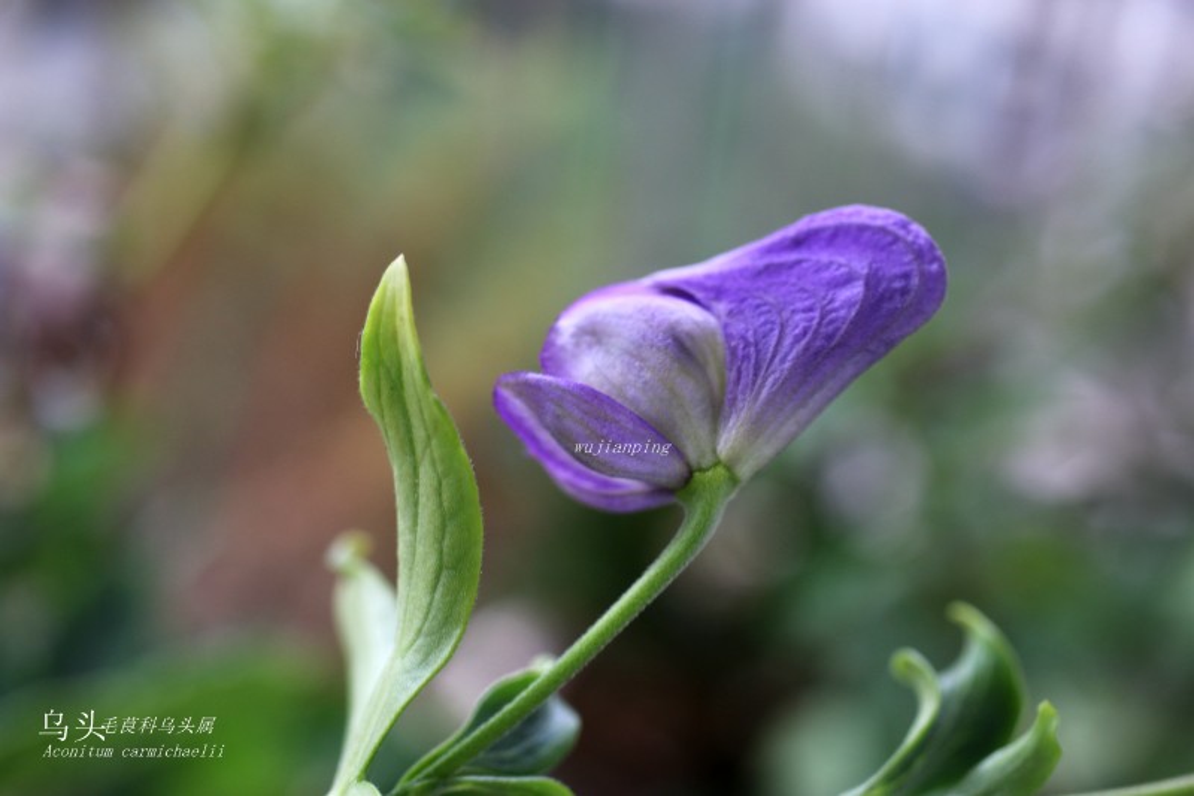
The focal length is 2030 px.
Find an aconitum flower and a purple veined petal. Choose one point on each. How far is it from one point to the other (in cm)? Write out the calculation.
Aconitum flower: pixel (718, 354), depth ~ 14.0 cm
Purple veined petal: pixel (808, 317), depth ~ 13.8 cm
Gap across the image ~ 0.6 cm
Depth gap = 14.0 - 13.8 = 0.2 cm
Distance = sqrt(gap across the image**2 + depth gap**2) = sqrt(0.6**2 + 0.2**2) = 0.6 cm
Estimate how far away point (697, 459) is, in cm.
13.9
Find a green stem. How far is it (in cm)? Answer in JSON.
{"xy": [603, 629], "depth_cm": 12.2}
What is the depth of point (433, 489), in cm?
12.7
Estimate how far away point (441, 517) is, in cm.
12.7
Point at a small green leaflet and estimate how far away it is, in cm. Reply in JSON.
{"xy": [421, 530], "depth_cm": 12.9}
